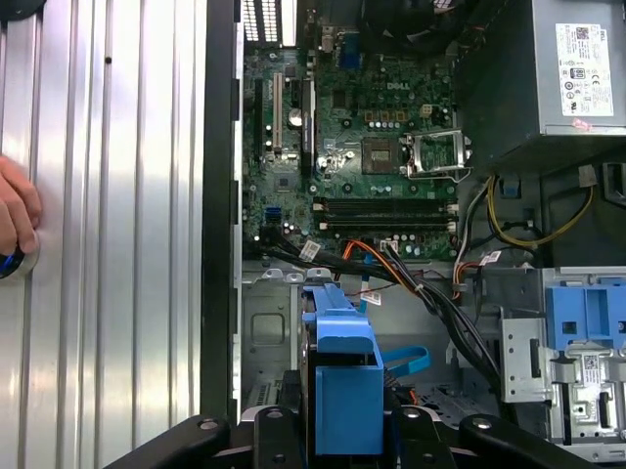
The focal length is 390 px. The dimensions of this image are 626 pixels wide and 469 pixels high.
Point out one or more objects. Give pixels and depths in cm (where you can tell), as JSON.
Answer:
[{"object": "blue flat cable", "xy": [420, 362]}, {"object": "green motherboard", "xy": [362, 156], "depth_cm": 44.0}]

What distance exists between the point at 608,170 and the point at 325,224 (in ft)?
0.822

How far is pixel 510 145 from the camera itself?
1.135 ft

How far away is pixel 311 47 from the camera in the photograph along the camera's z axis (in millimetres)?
432

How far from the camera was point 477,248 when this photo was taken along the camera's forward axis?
0.447 metres

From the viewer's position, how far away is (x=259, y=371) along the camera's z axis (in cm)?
42.6

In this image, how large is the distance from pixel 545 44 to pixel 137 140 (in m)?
0.417

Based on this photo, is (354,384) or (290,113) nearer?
(354,384)

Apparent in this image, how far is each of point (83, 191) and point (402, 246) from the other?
36.6cm

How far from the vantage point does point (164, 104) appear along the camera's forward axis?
17.83 inches

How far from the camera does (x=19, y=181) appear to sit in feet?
1.354

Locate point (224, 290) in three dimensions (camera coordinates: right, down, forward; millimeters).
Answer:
(-59, 34, 265)

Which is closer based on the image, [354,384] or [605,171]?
[354,384]

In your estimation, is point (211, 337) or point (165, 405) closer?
point (211, 337)

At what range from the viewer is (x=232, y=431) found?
112 millimetres

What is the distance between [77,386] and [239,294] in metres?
0.276

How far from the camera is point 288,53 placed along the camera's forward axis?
44.6cm

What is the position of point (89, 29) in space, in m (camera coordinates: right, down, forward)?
(-0.265, -0.252, 0.458)
